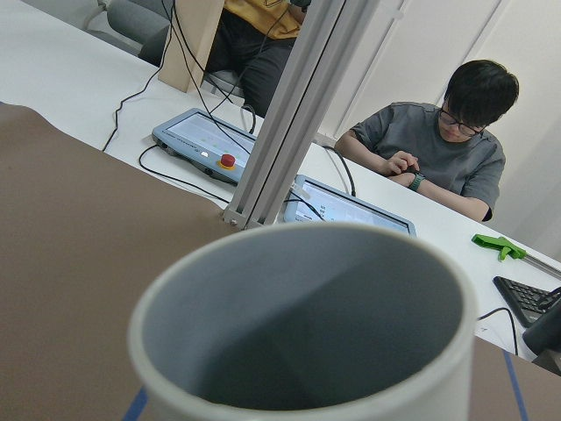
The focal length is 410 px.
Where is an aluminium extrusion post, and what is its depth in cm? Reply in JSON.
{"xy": [280, 123], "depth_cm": 46.7}
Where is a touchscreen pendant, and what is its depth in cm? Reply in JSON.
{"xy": [206, 145], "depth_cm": 87.8}
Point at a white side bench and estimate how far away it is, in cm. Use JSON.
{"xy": [71, 79], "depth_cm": 95.8}
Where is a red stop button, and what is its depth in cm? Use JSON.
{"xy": [229, 160], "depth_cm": 82.2}
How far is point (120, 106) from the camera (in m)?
0.937
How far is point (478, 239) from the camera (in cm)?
108.7
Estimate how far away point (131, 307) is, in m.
0.389
